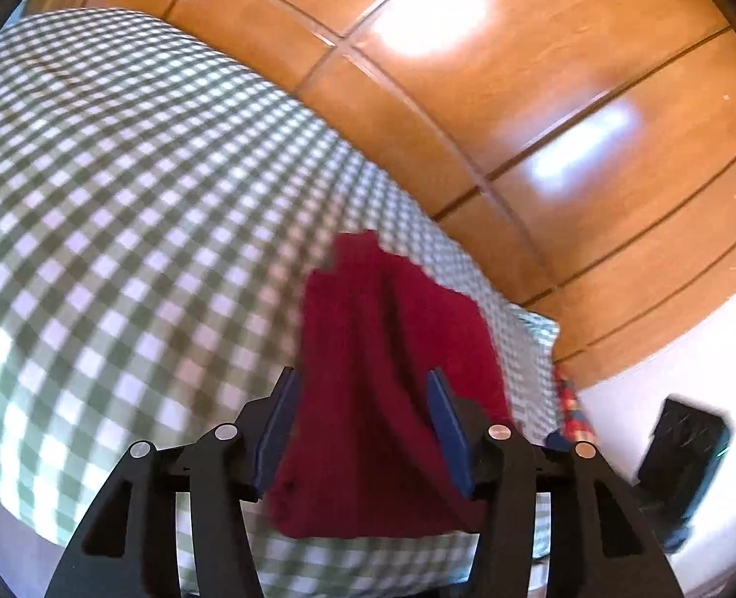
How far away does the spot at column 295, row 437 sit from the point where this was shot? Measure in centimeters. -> 17.1 cm.
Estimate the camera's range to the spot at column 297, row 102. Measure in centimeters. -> 40.8 cm.
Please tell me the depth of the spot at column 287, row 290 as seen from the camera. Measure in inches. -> 9.0 in.
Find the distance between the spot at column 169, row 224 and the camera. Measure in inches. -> 6.9 in.
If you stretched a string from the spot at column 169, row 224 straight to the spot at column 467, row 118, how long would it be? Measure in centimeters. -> 51.2 cm.
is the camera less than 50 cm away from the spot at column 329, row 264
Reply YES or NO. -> YES.
